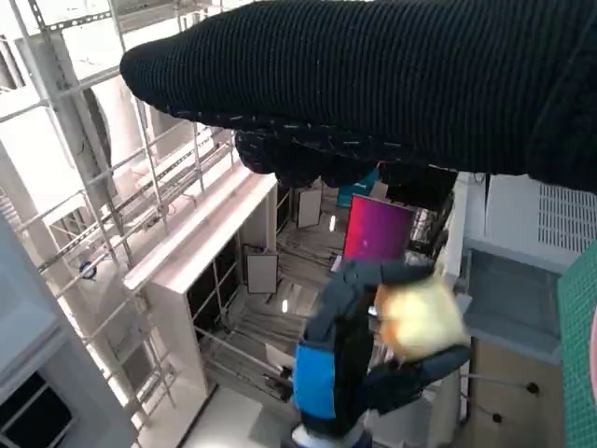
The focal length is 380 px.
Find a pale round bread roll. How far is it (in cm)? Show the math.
Position in the image: (420, 315)
Opposite edges: (409, 284), (430, 355)
Apparent size = √((430 − 409)² + (355 − 284)²) = 74 px
Physical size ≈ 4.6 cm
Depth = focal length × physical size ÷ apparent size = 380 × 4.6 ÷ 74 = 23.6 cm
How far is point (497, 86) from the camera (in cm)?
9.1
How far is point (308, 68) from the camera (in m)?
0.11
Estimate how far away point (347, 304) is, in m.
0.24
